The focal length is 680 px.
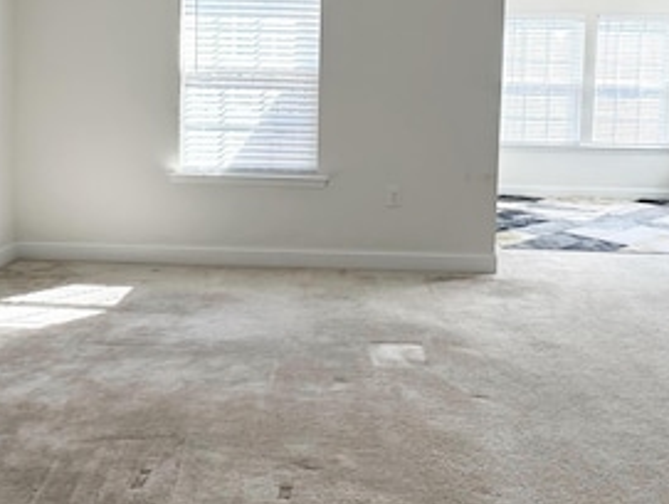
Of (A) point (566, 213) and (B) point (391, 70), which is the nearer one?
(B) point (391, 70)

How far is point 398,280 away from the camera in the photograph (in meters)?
4.40

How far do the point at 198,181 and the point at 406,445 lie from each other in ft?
8.58

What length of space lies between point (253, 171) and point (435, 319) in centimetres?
163

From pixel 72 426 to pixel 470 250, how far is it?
2.81m

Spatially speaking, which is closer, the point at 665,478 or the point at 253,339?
the point at 665,478

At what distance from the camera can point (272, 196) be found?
4.54m

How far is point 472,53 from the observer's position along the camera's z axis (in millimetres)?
4258

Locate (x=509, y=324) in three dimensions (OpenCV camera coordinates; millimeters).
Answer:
(910, 345, 3646)

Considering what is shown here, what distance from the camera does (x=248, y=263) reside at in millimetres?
4612

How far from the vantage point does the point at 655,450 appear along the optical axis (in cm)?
245

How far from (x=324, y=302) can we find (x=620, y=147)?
5337 millimetres

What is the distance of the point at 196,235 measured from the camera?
15.1ft

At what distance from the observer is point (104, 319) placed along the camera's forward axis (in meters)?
3.55

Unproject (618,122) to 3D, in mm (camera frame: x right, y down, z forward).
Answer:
(3299, -1539, 7741)

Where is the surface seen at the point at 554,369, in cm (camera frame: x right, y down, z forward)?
(96, 48, 311)

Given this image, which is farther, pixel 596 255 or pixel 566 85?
pixel 566 85

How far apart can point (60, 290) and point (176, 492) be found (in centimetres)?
222

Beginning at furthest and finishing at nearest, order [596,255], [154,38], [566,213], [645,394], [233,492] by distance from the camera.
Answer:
[566,213] → [596,255] → [154,38] → [645,394] → [233,492]

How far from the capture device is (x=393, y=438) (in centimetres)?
249

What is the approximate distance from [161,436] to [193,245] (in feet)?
7.44

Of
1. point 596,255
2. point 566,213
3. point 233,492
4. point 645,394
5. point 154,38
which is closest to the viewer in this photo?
point 233,492

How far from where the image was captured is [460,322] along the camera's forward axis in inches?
144
